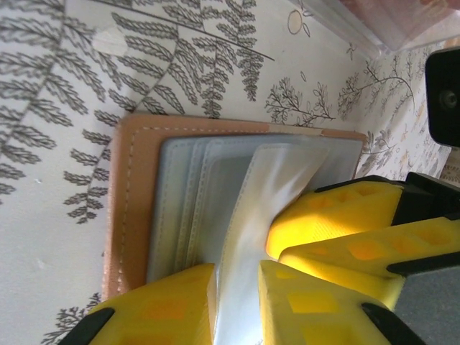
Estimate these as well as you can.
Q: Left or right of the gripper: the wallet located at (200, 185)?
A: left
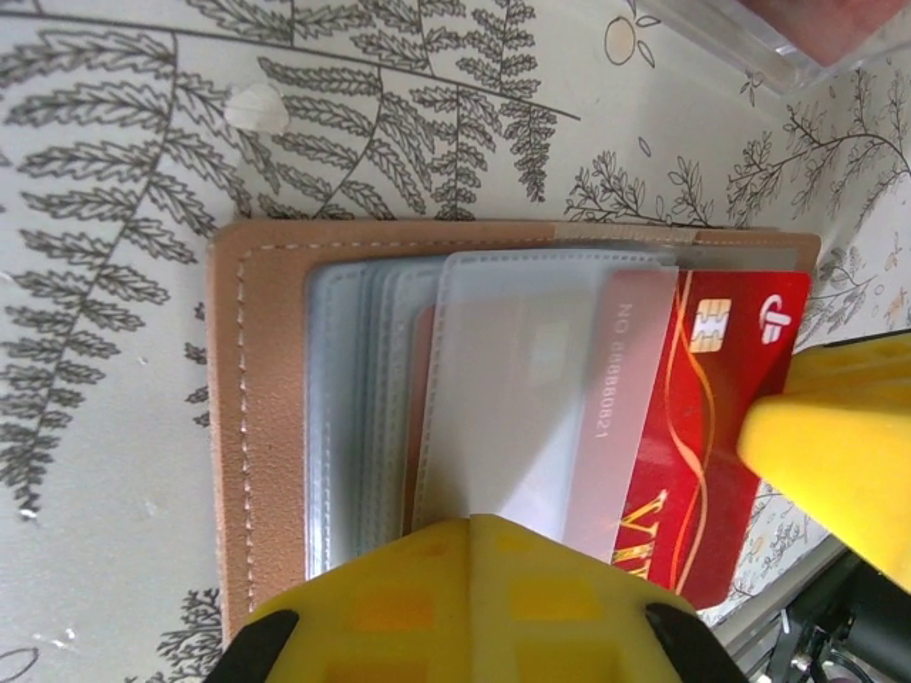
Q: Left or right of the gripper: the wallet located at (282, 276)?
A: left
